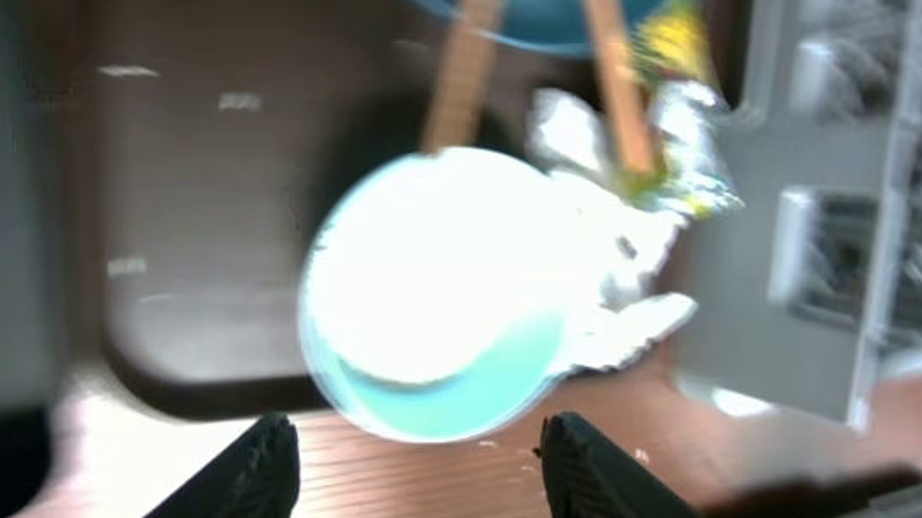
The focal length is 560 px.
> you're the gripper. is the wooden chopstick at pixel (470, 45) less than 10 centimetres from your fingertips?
No.
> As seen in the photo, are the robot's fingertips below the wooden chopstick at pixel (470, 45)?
Yes.
